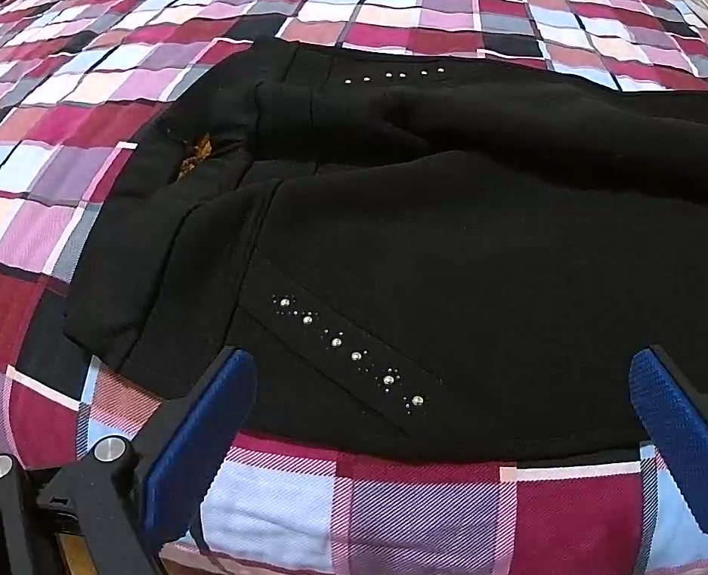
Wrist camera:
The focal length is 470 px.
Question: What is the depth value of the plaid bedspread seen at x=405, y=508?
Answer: 0.168 metres

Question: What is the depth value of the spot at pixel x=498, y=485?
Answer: 0.168 metres

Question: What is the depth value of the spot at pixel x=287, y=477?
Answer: 0.179 metres

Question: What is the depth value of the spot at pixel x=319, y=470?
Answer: 0.178 metres

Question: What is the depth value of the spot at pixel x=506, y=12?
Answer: 0.447 metres

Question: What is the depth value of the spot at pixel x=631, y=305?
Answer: 0.196 metres

